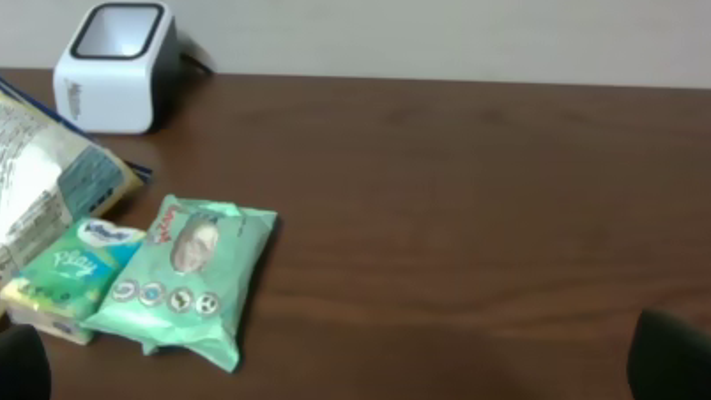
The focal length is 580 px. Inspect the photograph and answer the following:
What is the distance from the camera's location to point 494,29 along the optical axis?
1.873 ft

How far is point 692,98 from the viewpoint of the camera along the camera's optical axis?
56.5 centimetres

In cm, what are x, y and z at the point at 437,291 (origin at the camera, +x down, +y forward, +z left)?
(5.3, 34.6, -4.8)

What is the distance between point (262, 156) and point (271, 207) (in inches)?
2.89

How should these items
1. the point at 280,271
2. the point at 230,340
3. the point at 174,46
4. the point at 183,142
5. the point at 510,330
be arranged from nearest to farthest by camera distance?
the point at 230,340, the point at 510,330, the point at 280,271, the point at 183,142, the point at 174,46

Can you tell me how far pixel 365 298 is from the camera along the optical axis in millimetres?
339

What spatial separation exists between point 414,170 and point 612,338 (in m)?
0.190

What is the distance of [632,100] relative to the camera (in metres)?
0.561

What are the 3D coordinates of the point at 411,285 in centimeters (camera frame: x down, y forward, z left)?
(5.1, 34.8, -3.3)

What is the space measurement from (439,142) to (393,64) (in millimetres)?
144

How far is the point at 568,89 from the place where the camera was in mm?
581

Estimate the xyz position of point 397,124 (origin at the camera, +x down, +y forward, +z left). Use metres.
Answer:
(-0.068, 0.519, -0.037)

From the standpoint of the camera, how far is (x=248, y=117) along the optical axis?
528mm

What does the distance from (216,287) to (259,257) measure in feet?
0.217

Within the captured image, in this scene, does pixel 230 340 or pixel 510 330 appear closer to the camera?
pixel 230 340

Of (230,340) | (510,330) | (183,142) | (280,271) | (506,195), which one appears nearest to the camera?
(230,340)

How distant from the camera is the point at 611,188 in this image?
43.6cm

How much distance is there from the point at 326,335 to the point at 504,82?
38.0 cm

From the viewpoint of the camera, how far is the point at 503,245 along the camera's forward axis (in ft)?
1.248

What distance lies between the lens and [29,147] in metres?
0.343

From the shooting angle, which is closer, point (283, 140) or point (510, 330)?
point (510, 330)

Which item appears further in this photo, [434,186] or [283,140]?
[283,140]

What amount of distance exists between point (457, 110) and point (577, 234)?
0.194 meters
